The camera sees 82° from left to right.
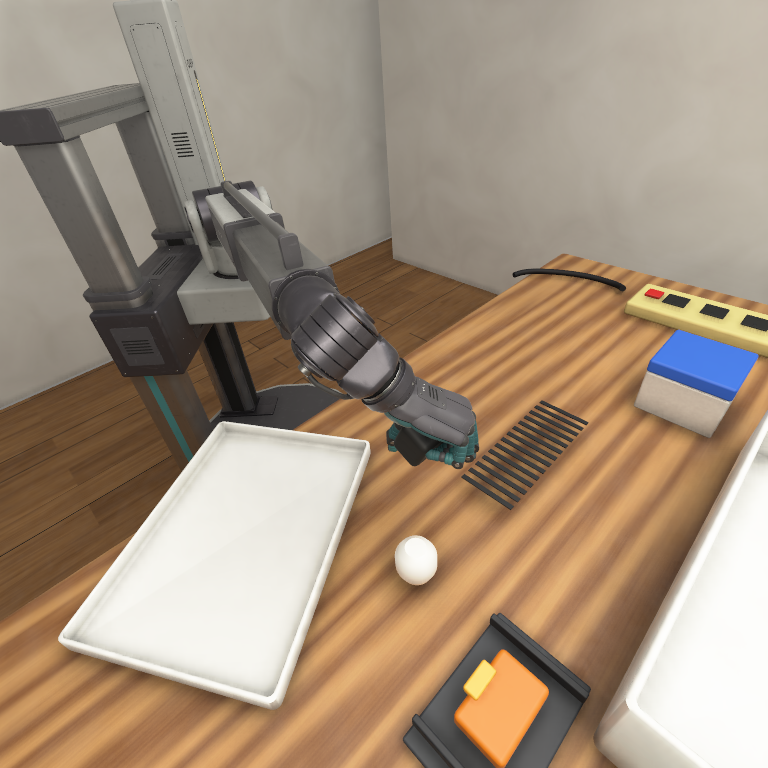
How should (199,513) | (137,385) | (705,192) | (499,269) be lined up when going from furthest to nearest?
(499,269), (705,192), (137,385), (199,513)

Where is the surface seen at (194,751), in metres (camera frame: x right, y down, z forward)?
(-0.205, 0.397, 0.477)

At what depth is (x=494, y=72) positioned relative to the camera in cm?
207.6

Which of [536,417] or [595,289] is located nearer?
[536,417]

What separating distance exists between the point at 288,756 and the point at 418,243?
2.843m

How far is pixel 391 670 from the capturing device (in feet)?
1.720

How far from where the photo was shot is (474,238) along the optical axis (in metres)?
2.613

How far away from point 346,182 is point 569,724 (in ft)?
10.298

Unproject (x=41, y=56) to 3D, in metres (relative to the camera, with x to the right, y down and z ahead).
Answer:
(-1.363, -1.303, 1.758)

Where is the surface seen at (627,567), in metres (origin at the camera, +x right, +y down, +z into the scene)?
(0.331, 0.250, 0.601)

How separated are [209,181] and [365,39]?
2.285 m

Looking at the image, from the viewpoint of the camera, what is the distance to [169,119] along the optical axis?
1018 mm

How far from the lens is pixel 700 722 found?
0.461m

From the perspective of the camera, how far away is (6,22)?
5.438 feet

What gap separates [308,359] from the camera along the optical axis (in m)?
0.420

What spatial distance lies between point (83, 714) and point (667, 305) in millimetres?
1284

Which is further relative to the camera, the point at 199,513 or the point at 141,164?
the point at 141,164

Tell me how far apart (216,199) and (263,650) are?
0.823 metres

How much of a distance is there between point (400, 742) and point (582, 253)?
2.229 metres

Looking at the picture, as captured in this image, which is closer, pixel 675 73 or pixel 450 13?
pixel 675 73

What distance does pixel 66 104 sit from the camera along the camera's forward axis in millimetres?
753

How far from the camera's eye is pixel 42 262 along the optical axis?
2032 mm

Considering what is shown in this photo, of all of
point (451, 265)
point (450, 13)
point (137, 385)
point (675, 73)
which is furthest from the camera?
point (451, 265)
